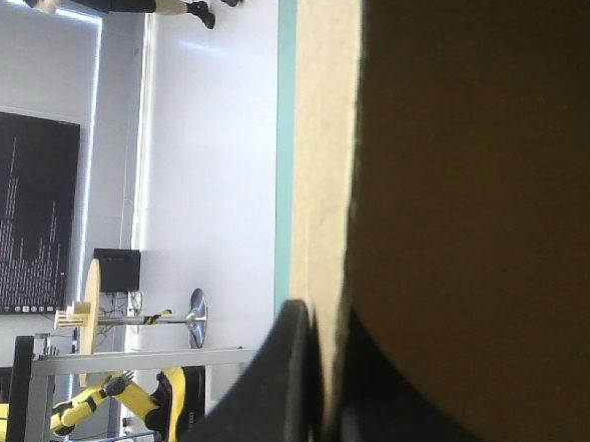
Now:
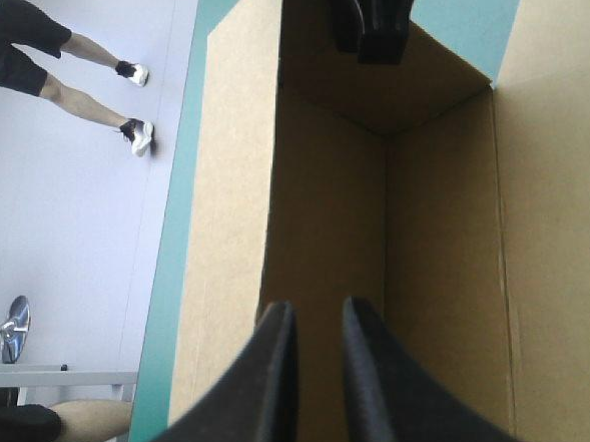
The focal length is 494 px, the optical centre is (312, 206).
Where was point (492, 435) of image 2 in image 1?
on the gripper
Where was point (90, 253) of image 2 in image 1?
[246, 242]
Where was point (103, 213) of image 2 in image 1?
[252, 204]
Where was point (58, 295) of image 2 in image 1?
[226, 284]
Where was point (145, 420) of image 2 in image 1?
hidden
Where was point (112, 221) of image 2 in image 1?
[260, 209]
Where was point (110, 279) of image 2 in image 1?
[266, 263]
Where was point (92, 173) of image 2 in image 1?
[237, 169]
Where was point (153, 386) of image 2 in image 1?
hidden
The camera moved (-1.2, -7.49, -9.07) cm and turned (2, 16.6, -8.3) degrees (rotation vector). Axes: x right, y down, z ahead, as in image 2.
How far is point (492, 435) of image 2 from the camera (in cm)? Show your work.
In image 1: it moves with the camera, so can't triangulate
Estimated depth ≈ 6.5 cm
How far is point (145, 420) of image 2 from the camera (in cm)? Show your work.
In image 1: hidden, so can't triangulate
Estimated depth ≈ 63.0 cm
